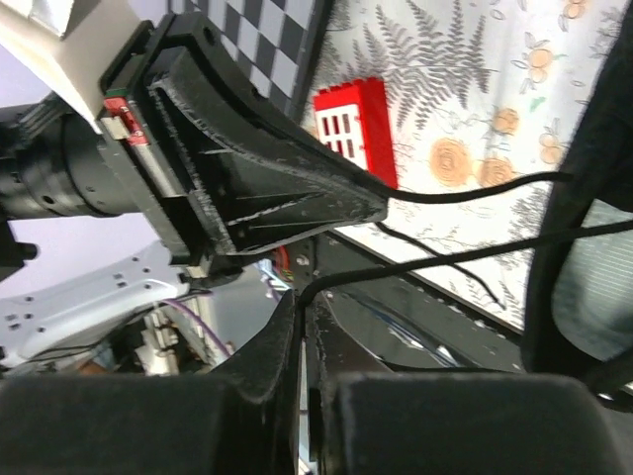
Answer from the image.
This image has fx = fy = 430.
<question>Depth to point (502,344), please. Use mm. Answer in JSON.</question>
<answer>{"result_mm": 358}</answer>
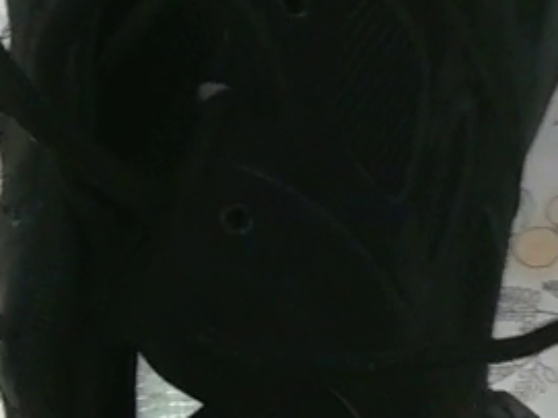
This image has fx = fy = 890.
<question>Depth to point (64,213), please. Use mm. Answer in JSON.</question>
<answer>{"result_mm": 129}</answer>
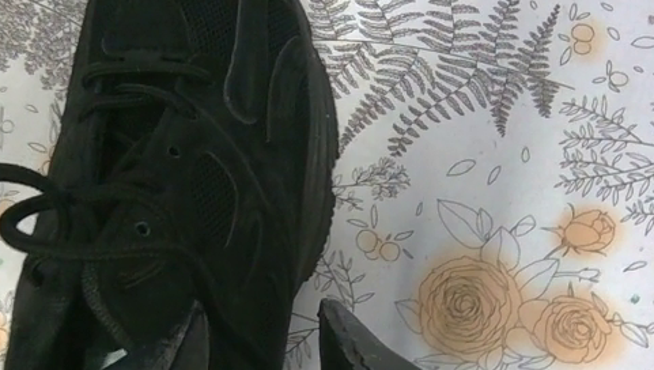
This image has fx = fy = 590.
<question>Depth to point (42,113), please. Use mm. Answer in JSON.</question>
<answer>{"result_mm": 274}</answer>
